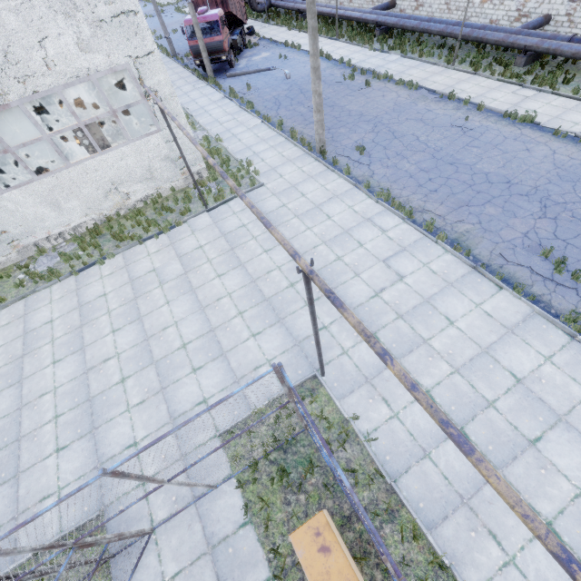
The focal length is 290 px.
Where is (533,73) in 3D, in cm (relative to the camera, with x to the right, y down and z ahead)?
(1362, -1215, 1630)

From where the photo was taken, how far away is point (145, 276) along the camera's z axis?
1134cm

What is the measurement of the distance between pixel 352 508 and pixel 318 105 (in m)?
14.6

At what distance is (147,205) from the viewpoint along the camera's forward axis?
1430cm

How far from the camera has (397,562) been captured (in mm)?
5566

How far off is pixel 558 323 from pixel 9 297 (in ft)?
62.3

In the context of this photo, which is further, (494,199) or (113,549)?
(494,199)

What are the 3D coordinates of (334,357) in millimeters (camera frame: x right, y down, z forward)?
(1243, 1884, 8203)

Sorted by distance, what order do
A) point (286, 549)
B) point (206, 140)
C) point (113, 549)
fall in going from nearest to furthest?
point (286, 549), point (113, 549), point (206, 140)

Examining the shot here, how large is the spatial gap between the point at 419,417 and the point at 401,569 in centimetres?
287

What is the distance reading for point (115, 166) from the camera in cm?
1272

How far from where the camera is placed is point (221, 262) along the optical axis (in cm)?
1116

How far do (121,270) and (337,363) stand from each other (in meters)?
9.36

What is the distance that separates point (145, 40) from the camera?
1062 cm

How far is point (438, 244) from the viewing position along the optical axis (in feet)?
33.0

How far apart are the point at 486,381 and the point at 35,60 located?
16.7m

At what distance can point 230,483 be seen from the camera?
6.76m

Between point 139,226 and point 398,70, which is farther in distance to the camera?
point 398,70

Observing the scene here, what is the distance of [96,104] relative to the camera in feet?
80.8

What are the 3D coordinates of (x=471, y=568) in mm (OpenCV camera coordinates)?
(3346, 5141, 5367)

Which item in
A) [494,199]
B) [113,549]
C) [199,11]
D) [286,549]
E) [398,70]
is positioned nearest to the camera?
[286,549]

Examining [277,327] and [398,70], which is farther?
[398,70]

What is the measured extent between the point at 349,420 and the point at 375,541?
3.28 m
